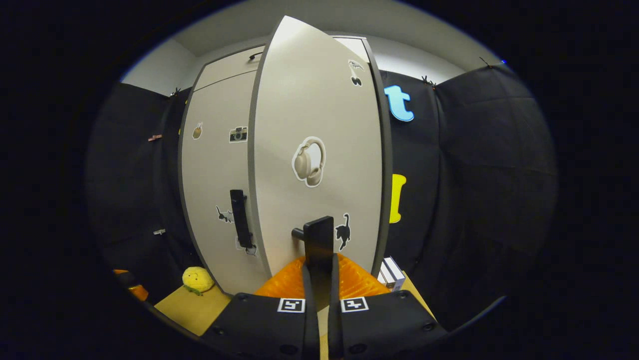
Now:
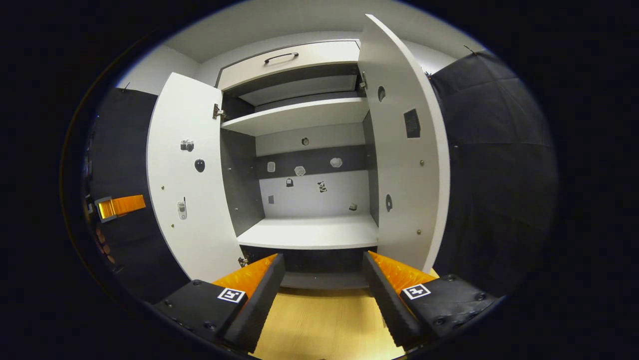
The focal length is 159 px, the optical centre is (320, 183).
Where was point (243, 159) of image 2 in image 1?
hidden
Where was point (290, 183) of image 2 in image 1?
hidden
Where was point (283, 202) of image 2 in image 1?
hidden
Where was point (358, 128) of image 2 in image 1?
hidden
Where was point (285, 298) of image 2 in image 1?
hidden
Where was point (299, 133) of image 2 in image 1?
hidden
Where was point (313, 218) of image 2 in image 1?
hidden
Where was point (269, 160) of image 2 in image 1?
hidden
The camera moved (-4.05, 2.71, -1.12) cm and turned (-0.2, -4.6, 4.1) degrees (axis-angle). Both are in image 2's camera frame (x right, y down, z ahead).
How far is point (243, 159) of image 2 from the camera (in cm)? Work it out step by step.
Same point in image 1: hidden, so can't triangulate
Depth by eye ≈ 64.6 cm
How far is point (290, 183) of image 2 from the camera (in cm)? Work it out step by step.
Same point in image 1: hidden, so can't triangulate
Depth by eye ≈ 76.4 cm
